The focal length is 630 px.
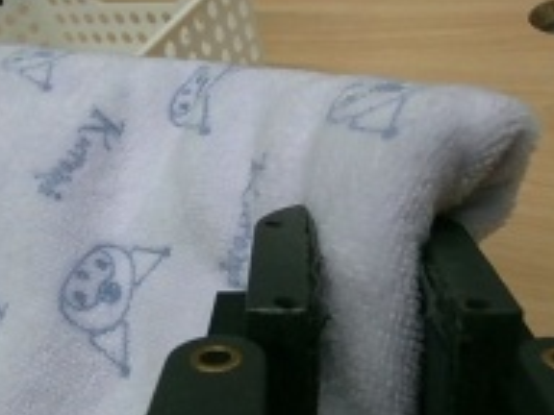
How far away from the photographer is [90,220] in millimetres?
125

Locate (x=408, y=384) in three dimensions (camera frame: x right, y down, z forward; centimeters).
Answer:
(1.8, 2.4, 8.4)

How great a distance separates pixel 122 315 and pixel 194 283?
0.047 ft

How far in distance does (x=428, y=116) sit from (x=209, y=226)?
0.139ft

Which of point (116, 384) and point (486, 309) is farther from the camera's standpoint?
point (116, 384)

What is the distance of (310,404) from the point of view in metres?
0.079

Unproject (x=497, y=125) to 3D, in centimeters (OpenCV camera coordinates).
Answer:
(3.4, -1.3, 9.5)

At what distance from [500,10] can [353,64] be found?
10.7 centimetres

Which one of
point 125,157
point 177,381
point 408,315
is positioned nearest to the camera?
point 177,381

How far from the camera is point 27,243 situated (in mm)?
123

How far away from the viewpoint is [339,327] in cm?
8.8

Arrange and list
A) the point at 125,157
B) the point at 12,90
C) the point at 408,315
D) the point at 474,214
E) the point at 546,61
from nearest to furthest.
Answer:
the point at 408,315 → the point at 474,214 → the point at 125,157 → the point at 12,90 → the point at 546,61

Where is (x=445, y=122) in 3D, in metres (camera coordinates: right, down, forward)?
(0.025, -0.013, 0.094)

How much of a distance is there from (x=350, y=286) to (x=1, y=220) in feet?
0.252

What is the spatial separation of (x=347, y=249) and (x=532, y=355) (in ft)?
0.098

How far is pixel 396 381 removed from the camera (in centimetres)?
8.4

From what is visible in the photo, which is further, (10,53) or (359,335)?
(10,53)

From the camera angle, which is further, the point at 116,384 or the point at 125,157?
the point at 125,157

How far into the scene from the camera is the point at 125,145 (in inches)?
5.44

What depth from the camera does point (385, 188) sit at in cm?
9.1

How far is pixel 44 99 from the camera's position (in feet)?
0.514

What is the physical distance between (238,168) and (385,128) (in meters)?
0.032

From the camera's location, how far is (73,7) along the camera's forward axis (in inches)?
18.61
